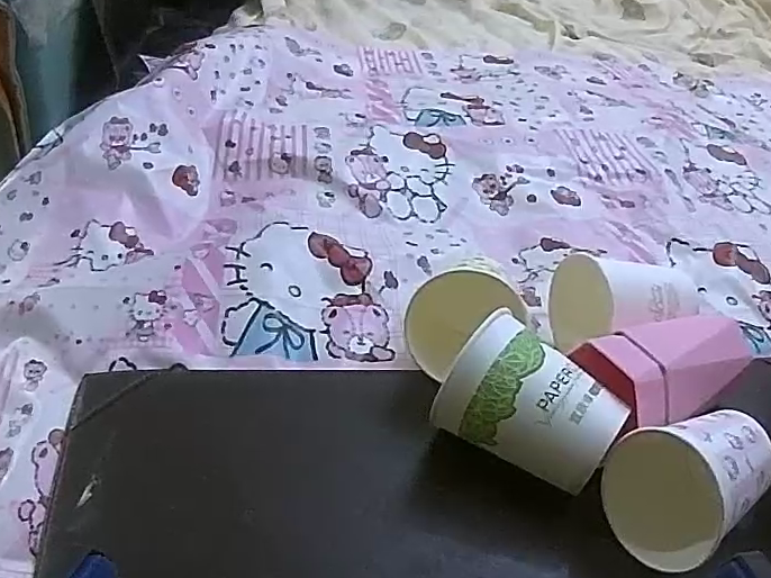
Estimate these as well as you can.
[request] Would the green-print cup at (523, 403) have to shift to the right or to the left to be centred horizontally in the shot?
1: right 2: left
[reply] 2: left
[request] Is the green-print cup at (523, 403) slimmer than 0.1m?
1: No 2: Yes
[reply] 2: Yes
